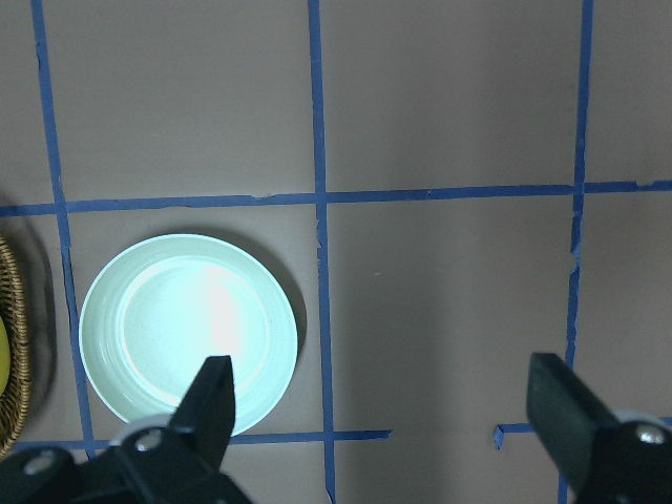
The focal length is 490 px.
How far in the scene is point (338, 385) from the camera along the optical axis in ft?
1.58

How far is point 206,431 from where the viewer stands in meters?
0.12

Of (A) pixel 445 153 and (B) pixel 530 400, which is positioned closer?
(B) pixel 530 400

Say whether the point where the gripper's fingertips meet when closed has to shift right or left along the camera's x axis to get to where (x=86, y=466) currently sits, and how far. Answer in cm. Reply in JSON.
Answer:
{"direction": "left", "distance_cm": 6.5}

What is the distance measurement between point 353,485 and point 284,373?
146 mm

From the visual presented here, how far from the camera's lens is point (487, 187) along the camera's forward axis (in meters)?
0.45

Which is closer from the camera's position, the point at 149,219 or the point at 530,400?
the point at 530,400

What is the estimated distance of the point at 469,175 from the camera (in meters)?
0.45

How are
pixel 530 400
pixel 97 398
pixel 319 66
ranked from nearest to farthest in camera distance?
pixel 530 400, pixel 319 66, pixel 97 398

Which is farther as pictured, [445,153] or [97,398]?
[97,398]

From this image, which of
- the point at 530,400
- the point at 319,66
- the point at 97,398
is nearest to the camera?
the point at 530,400

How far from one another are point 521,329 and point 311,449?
0.785 ft

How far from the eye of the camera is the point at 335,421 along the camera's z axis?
0.49m

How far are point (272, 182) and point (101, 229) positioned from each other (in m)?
0.16

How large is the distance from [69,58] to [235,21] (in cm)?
14.8

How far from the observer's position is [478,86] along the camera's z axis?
437mm

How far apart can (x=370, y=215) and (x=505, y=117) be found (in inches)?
5.92

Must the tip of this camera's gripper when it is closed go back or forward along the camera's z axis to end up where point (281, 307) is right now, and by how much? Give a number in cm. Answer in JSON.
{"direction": "forward", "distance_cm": 29.1}

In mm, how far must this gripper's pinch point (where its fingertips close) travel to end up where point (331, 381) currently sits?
334

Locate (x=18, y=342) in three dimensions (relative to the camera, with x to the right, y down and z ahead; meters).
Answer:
(-0.287, 0.082, 0.431)

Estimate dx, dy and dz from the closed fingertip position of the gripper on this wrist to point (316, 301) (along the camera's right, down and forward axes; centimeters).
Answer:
(-3.8, 1.1, 30.7)

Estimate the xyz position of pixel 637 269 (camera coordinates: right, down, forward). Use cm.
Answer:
(28.1, 1.9, 47.0)

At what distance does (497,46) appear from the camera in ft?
1.42

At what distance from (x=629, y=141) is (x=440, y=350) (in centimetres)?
26.0

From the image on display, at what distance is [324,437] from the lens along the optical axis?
1.607ft

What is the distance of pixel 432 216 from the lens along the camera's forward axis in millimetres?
455

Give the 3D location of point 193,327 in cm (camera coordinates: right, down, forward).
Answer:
(-14.2, 7.3, 46.3)
